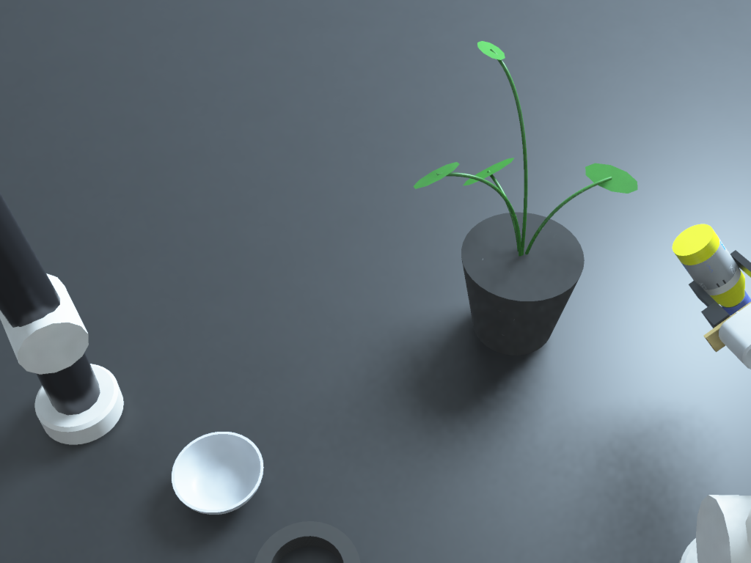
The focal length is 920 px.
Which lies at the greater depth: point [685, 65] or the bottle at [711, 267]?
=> point [685, 65]
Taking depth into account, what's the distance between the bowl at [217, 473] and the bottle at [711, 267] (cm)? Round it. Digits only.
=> 58
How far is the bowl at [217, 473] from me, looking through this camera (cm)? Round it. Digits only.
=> 102
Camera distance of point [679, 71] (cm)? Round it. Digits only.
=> 150
